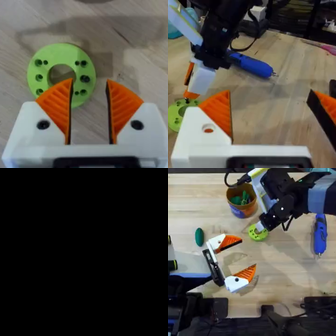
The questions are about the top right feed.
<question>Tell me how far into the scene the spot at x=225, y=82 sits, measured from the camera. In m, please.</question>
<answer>0.490 meters</answer>
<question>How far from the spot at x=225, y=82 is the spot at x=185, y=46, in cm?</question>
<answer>27.8 centimeters</answer>
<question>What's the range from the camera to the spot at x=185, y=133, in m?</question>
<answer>0.098 meters</answer>
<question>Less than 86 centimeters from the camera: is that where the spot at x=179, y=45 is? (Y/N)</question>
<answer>Y</answer>
